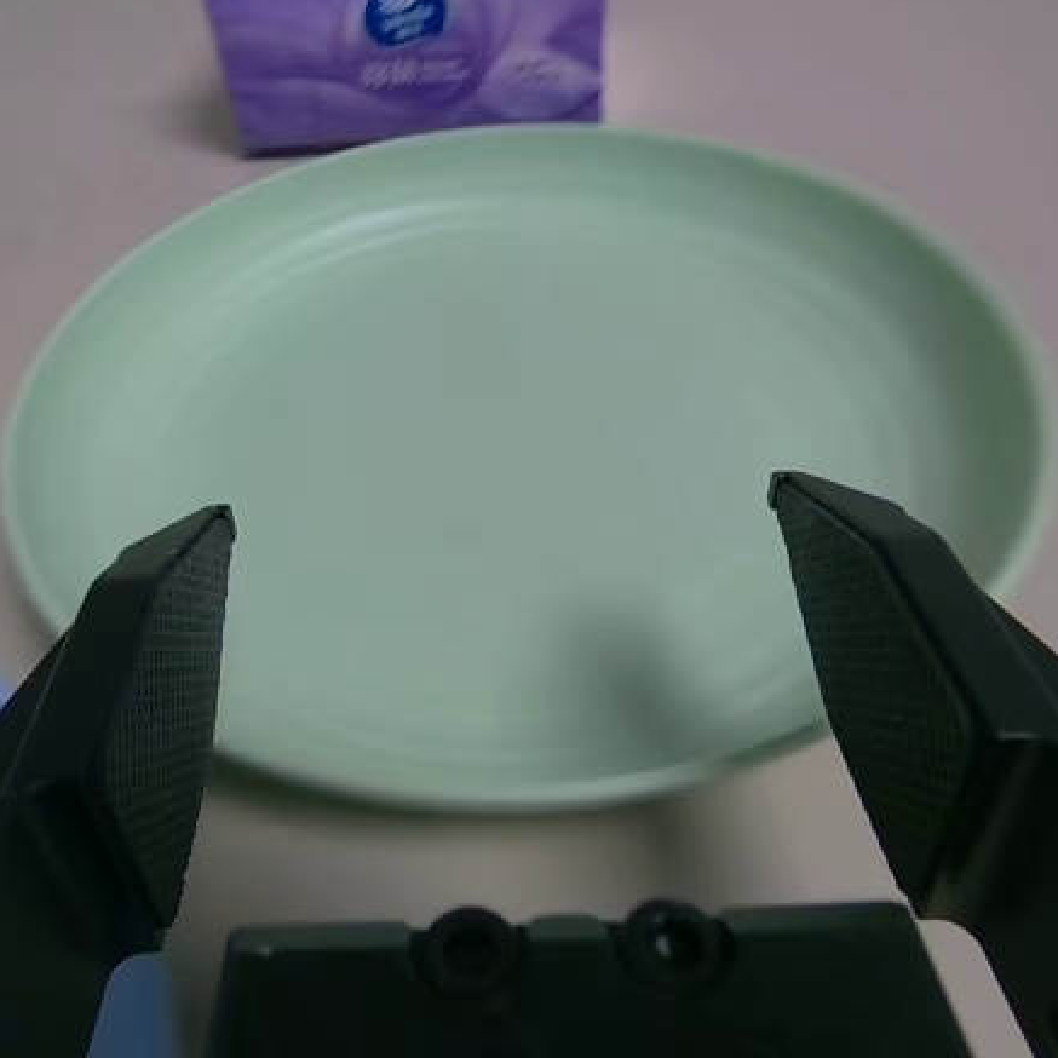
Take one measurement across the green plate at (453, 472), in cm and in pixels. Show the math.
Real span ≈ 19.4 cm
Opposite edges: (0, 495), (1056, 443)
Span in pixels = √((1056 − 0)² + (495 − 443)²) = 1057 px
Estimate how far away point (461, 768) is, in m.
0.159
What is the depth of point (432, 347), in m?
0.237
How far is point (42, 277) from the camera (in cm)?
29.3
